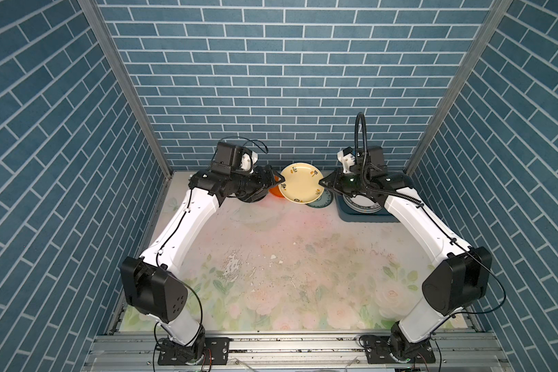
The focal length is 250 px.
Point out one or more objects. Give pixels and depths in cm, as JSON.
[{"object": "aluminium rail frame", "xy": [484, 367], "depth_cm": 73.2}]
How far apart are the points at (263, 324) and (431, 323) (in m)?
0.48
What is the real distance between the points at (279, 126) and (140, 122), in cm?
58.1
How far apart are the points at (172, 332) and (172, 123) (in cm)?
83.5
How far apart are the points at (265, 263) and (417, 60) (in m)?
0.91
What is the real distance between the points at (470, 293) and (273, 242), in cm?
64.8
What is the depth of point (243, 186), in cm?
66.7
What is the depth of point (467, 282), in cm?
48.5
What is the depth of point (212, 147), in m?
1.18
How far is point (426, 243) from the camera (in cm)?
50.8
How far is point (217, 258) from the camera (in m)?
0.95
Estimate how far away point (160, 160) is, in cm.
121.0
